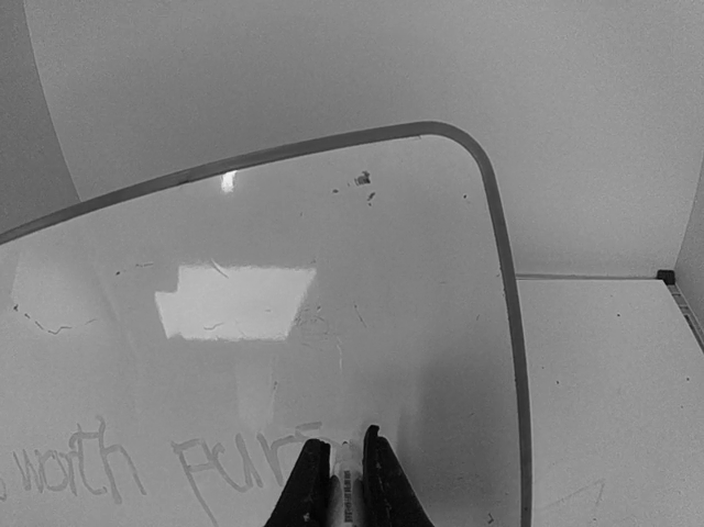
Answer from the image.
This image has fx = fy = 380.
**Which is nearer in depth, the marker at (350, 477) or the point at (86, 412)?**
The marker at (350, 477).

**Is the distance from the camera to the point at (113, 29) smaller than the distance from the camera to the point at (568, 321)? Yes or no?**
No.

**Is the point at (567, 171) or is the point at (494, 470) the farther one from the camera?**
The point at (567, 171).

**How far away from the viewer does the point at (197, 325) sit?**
145 millimetres.

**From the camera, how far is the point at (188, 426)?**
143 millimetres.

